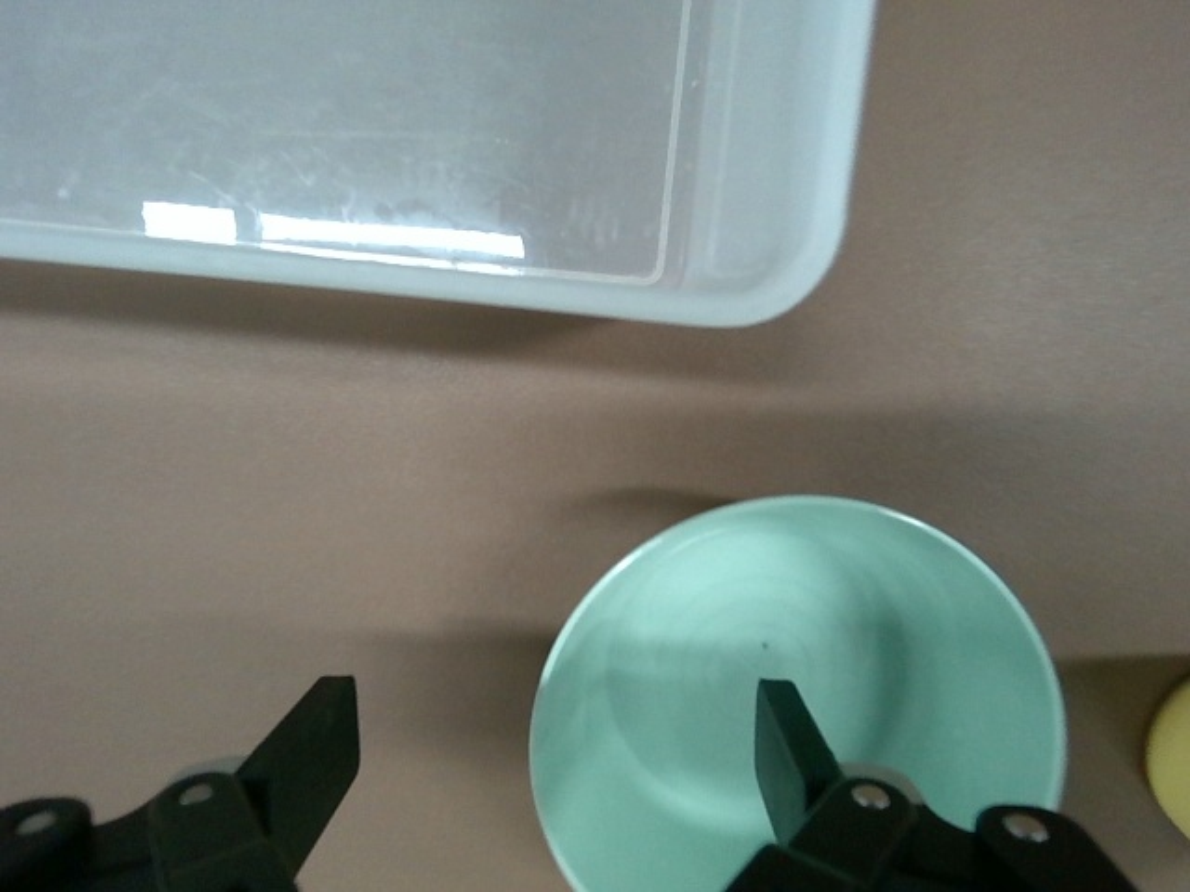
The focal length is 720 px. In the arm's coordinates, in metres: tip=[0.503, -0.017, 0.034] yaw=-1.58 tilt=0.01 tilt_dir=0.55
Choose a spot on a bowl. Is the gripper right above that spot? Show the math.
Bowl: at (800, 614)
Going straight down, the gripper lands at: (556, 717)
Gap right in the picture ~ 0.065 m
Gap up in the picture ~ 0.015 m
Picture right, in the arm's axes = (cos(yaw), sin(yaw)) = (cos(-1.58), sin(-1.58)) = (-0.009, -1.000)
Picture up, in the arm's axes = (-sin(yaw), cos(yaw)) = (1.000, -0.009)
Move = gap right * picture right + gap up * picture up = 0.065 * (-0.009, -1.000) + 0.015 * (1.000, -0.009) = (0.014, -0.065) m
New position = tip + move = (0.503, -0.017) + (0.014, -0.065) = (0.517, -0.082) m
Distance to move = sqrt(0.014**2 + (-0.065)**2) = 0.066 m
Lined up (within 0.02 m)? 0.066 >= 0.02, so no
